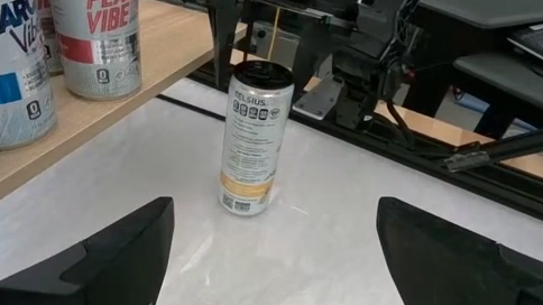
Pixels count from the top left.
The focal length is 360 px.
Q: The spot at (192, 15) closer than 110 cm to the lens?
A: yes
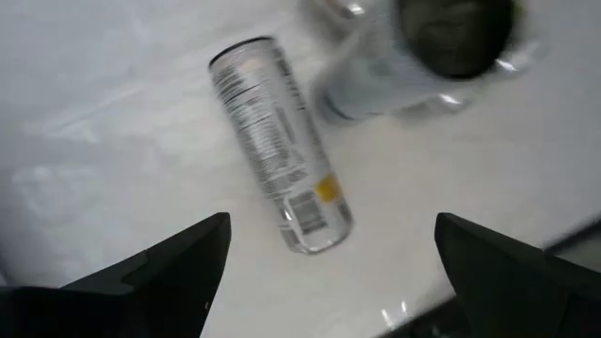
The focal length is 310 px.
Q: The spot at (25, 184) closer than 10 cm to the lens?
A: no
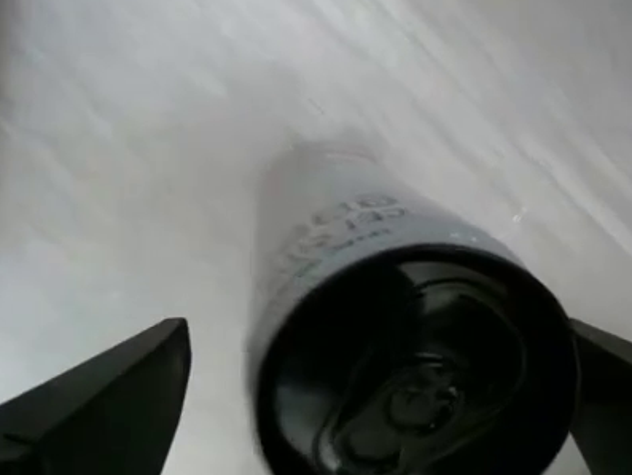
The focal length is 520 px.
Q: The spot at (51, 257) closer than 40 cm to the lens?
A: yes
